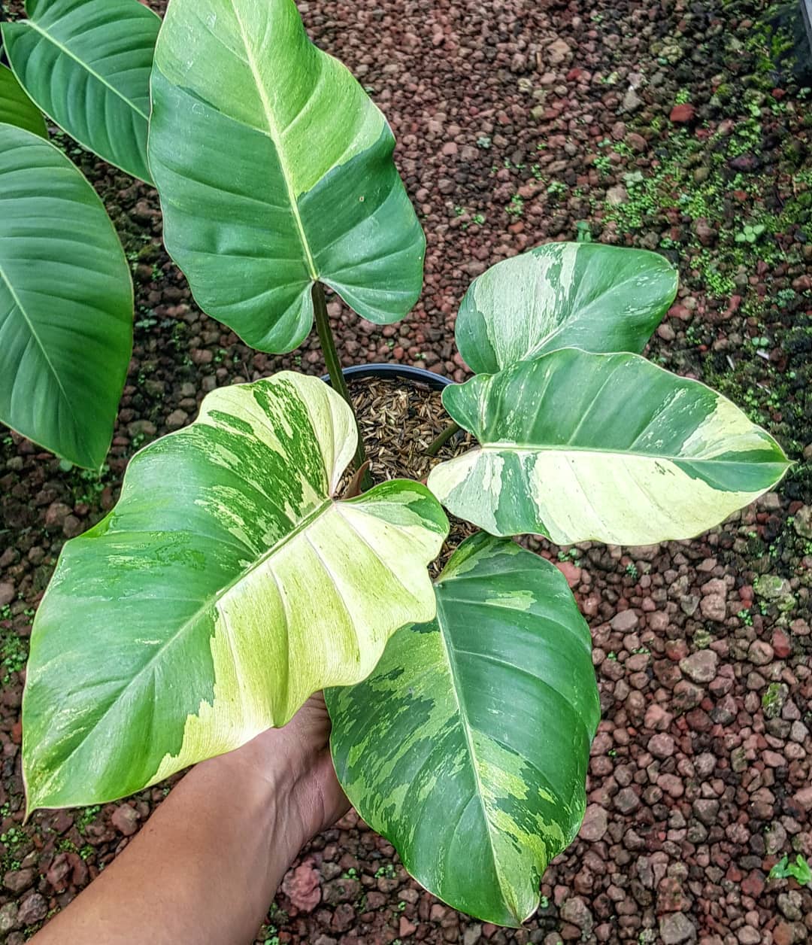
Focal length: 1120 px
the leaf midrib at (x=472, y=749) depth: 75.1 cm.
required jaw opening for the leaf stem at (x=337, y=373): 1.0 cm.
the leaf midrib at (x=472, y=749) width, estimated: 0.4 cm.
